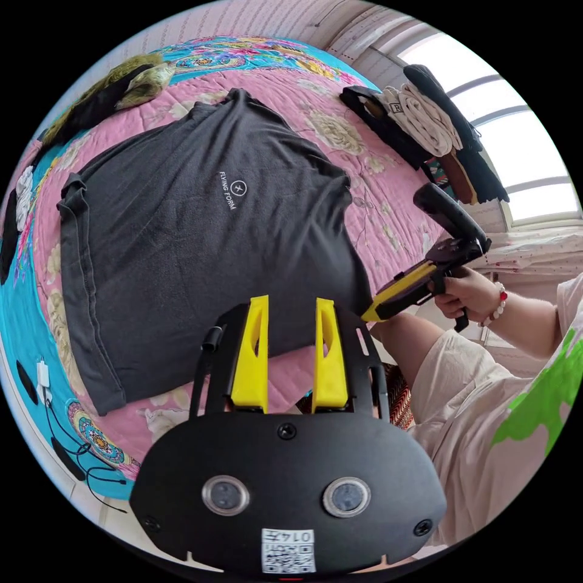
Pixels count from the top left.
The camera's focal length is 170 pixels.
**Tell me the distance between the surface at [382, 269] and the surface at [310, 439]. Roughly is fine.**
0.33 metres

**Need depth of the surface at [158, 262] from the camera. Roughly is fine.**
0.17 metres

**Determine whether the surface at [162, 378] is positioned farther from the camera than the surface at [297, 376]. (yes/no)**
no

